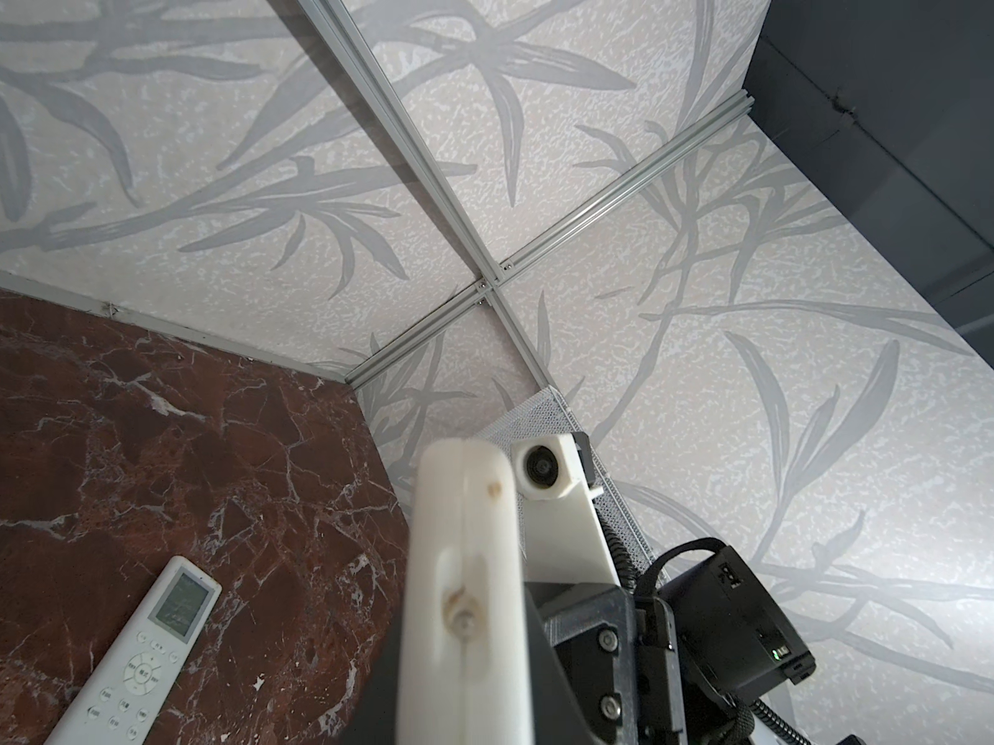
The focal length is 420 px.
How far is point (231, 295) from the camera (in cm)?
59.6
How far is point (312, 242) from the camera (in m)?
0.594
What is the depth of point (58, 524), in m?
0.334
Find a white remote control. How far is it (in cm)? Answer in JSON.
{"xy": [114, 709], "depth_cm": 29.3}
